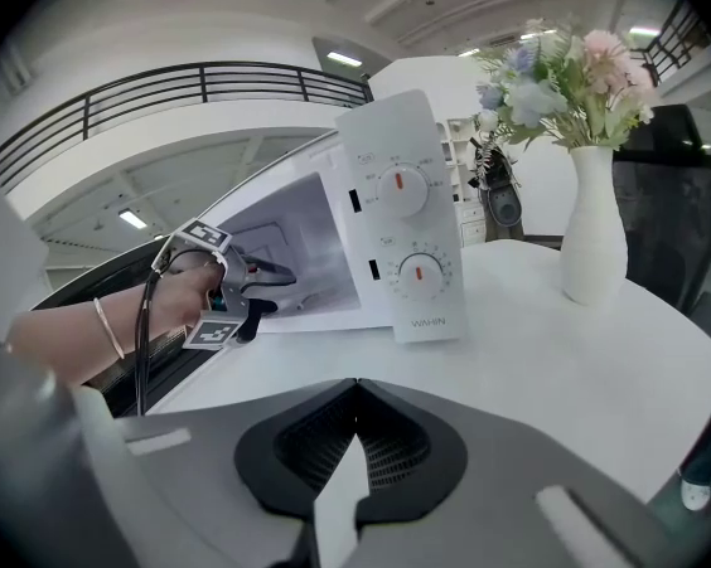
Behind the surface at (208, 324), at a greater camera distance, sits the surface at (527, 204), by 184.9 cm.
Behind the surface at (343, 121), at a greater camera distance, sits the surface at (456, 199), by 222.3 cm.
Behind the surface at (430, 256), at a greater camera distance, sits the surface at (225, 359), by 16.2 cm.
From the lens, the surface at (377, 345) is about 25.2 cm away.
